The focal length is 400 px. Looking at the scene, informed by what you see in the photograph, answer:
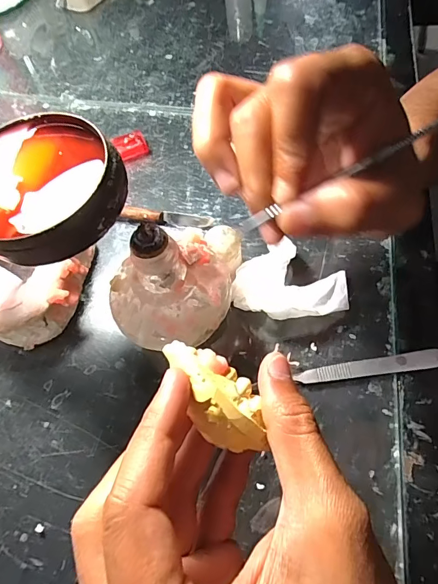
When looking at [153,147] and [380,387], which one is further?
[153,147]

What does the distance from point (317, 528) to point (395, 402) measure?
152 millimetres

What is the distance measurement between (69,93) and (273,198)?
1.164 ft

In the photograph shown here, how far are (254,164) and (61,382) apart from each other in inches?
8.16

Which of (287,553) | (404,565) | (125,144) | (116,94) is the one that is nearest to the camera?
(287,553)

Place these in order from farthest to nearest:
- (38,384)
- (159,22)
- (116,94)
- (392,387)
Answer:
(159,22)
(116,94)
(38,384)
(392,387)

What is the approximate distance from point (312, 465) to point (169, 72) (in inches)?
16.30

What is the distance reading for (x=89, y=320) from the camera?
303 millimetres

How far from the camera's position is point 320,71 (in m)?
0.14

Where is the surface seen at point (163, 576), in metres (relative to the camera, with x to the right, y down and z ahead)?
(-0.015, 0.078, 0.118)

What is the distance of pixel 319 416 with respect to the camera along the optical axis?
0.847 ft

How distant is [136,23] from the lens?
0.46 m

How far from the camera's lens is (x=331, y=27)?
425 mm

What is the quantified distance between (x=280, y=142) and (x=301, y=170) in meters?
0.01

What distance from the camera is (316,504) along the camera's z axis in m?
0.13

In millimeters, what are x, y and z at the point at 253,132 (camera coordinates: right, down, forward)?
(14, -66, 156)

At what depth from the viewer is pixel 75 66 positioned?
433 millimetres

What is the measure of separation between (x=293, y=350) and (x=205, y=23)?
403 mm

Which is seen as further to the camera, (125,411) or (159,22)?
(159,22)

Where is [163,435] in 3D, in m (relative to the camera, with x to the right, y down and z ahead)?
(-0.018, 0.047, 0.138)

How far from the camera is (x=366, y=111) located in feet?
0.52

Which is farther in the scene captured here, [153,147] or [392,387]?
[153,147]

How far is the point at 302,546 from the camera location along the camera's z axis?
0.426ft
